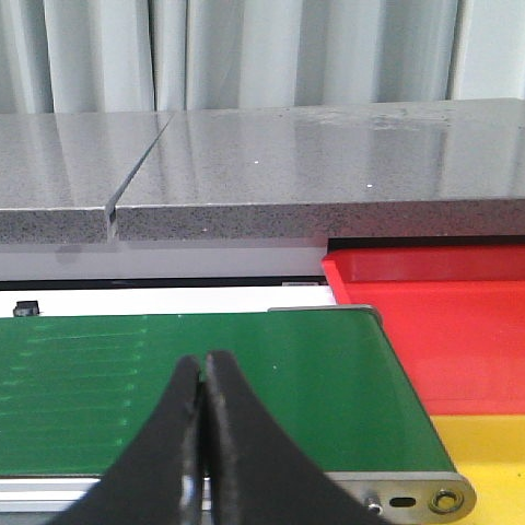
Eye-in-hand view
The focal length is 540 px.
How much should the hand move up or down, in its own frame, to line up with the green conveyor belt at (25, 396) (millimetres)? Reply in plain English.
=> The TCP, moving up or down in the tool frame to center on the green conveyor belt at (25, 396), needs to go 119 millimetres down.
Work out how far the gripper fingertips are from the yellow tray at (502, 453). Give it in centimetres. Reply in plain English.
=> The distance separating the yellow tray at (502, 453) from the fingertips is 30.2 centimetres.
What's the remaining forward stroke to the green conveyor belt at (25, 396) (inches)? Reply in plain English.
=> The fingertips would come level with the green conveyor belt at (25, 396) after a forward move of 6.5 inches.
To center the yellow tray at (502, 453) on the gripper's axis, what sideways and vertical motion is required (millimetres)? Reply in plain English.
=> To center the yellow tray at (502, 453) on the tool axis, the gripper moves 183 millimetres to the right and 165 millimetres down.
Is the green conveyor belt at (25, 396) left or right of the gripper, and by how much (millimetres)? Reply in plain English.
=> To be in line with the green conveyor belt at (25, 396), the fingertips should slide 105 millimetres to the left.
